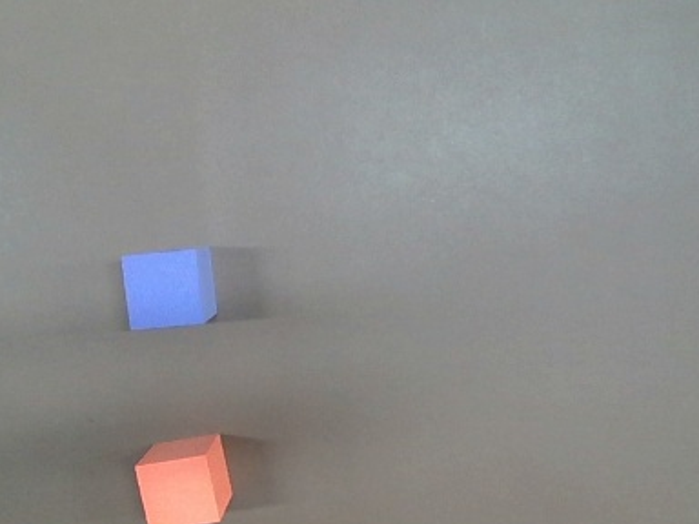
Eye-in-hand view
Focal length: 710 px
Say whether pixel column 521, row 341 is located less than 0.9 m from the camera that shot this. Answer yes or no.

yes

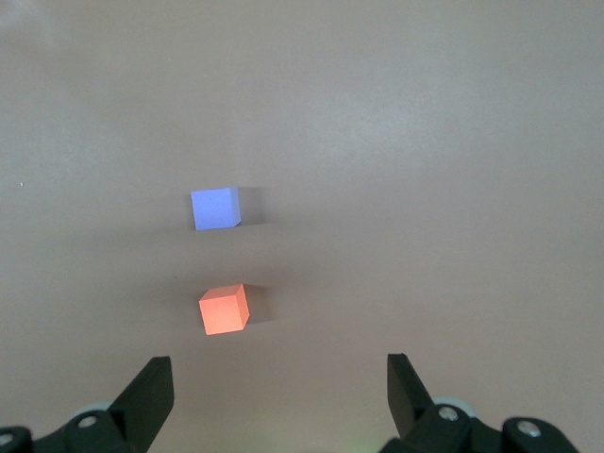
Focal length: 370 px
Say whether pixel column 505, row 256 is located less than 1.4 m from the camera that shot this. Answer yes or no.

yes

